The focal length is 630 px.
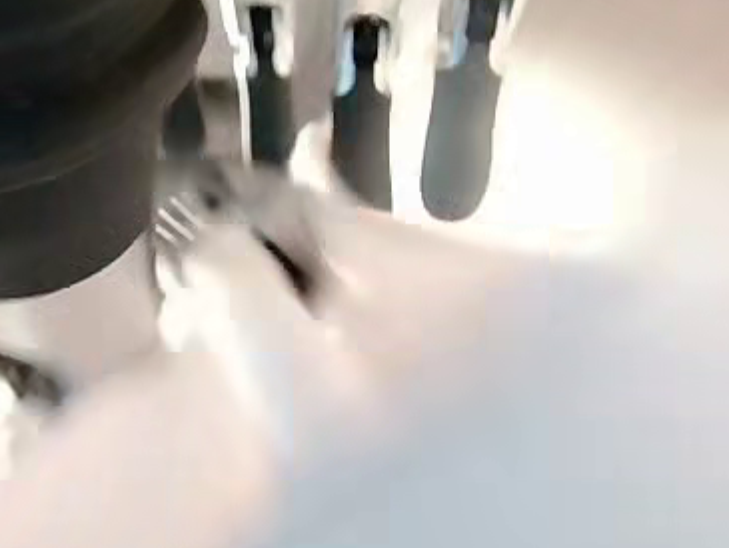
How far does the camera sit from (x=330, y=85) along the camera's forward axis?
16.1cm

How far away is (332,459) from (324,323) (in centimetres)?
2.4

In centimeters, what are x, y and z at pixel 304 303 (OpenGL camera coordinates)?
(-1.1, -0.5, -12.0)

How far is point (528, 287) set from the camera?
0.129m

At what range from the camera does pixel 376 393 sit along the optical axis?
0.119 m

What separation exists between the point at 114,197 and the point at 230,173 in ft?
0.165

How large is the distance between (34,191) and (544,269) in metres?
0.158

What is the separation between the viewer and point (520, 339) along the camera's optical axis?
0.417 ft

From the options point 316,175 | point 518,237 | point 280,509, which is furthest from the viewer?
point 518,237

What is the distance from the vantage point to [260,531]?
0.357 ft

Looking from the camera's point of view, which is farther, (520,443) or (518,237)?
(518,237)

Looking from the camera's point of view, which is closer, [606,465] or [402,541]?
[402,541]

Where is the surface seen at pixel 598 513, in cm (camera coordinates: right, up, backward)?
(4.2, -4.4, -13.0)

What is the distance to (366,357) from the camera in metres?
0.119

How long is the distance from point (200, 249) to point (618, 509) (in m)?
0.112

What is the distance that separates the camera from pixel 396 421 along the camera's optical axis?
12.0cm

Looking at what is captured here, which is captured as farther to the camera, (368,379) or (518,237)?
(518,237)

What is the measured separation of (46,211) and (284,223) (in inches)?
2.27

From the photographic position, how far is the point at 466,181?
0.563 feet

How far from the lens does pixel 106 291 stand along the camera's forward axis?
0.284 feet

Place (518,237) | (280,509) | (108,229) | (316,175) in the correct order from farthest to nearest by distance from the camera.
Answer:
(518,237), (316,175), (280,509), (108,229)

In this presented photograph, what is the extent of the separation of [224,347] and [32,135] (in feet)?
0.213

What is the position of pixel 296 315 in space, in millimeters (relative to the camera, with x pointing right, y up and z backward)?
(-13, -8, -119)
